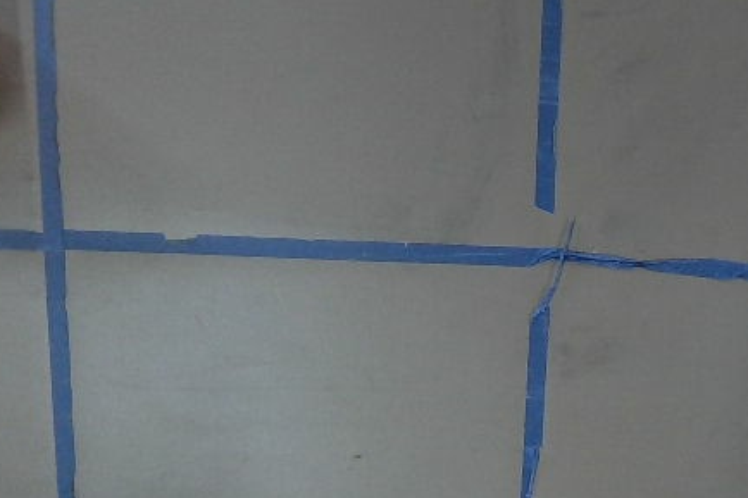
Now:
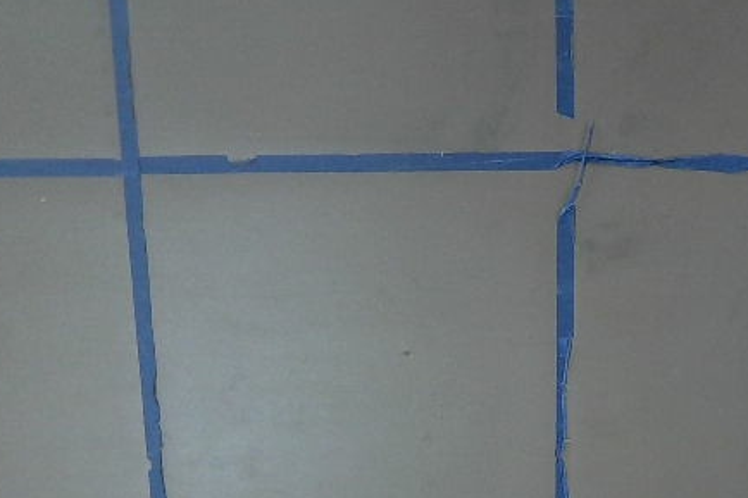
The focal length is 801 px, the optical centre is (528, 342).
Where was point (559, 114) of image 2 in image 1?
[537, 208]
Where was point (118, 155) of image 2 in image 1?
[39, 228]
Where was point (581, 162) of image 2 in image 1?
[559, 261]
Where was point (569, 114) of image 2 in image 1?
[548, 208]
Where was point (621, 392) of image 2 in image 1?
out of view
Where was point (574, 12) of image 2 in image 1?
[559, 99]
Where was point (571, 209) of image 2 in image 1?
[545, 310]
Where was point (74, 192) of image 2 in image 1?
out of view
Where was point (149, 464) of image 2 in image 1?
out of view
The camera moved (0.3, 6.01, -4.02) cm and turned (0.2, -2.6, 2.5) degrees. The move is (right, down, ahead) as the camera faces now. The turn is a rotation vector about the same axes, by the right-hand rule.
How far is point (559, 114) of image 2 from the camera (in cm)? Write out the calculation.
Same point in image 1: (537, 208)
Lens distortion: small
With the camera's turn undone = (537, 208) rotated by (-0.2, 2.6, -2.5) degrees = (568, 210)
Shift in y = 210 - 114 = 96 px
Pixels from centre = 210 - 342 = -132 px
Depth = (focal length * move down - pixels from centre * move ahead) / shift = (801 * 6.01 - (-132) * (-4.02)) / 96 = (4814.01 - 530.64) / 96 = 4283.37 / 96 = 44.6 cm
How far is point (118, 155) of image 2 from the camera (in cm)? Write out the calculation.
Same point in image 1: (39, 228)
Lens distortion: small
With the camera's turn undone = (39, 228) rotated by (-0.2, 2.6, -2.5) degrees = (84, 254)
Shift in y = 254 - 155 = 99 px
Pixels from centre = 254 - 342 = -88 px
Depth = (focal length * move down - pixels from centre * move ahead) / shift = (801 * 6.01 - (-88) * (-4.02)) / 99 = (4814.01 - 353.76) / 99 = 4460.25 / 99 = 45.1 cm
